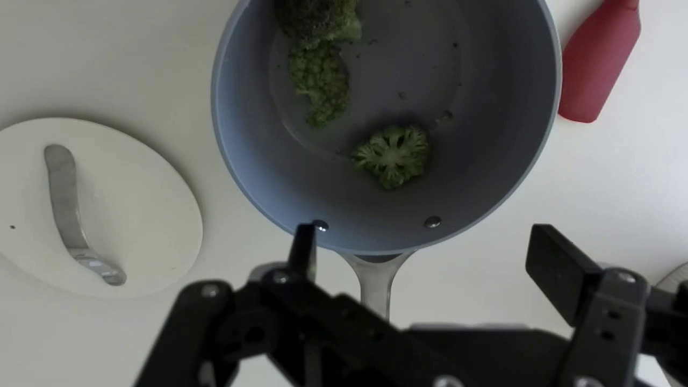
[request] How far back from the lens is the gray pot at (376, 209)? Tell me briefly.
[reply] Measured from the camera, the gray pot at (376, 209) is 32.1 centimeters away.
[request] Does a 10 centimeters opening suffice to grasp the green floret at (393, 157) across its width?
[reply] Yes
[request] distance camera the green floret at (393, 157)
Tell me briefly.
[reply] The green floret at (393, 157) has a depth from the camera of 32.9 centimeters.
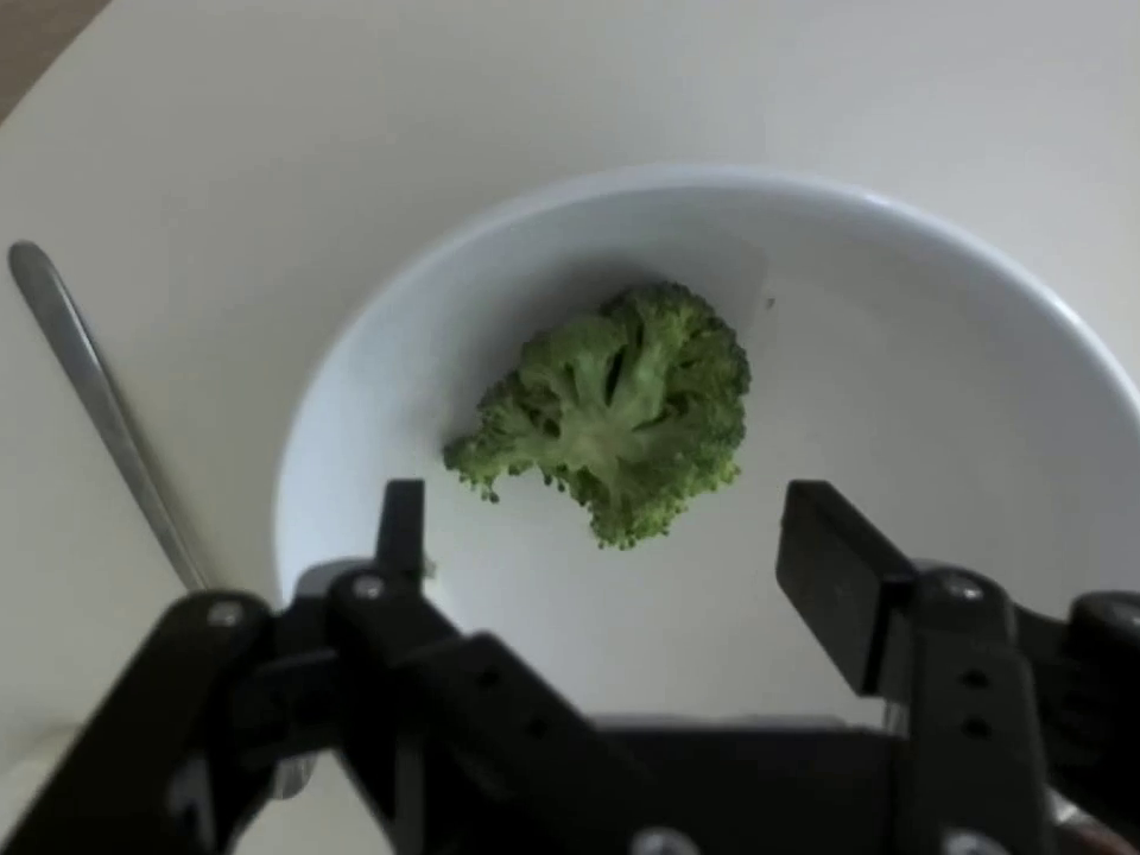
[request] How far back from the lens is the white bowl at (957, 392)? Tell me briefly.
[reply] Measured from the camera, the white bowl at (957, 392) is 18.2 centimeters away.
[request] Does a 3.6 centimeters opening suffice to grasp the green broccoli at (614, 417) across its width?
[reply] No
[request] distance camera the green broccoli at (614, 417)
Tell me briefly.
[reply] The green broccoli at (614, 417) has a depth from the camera of 19.2 centimeters.
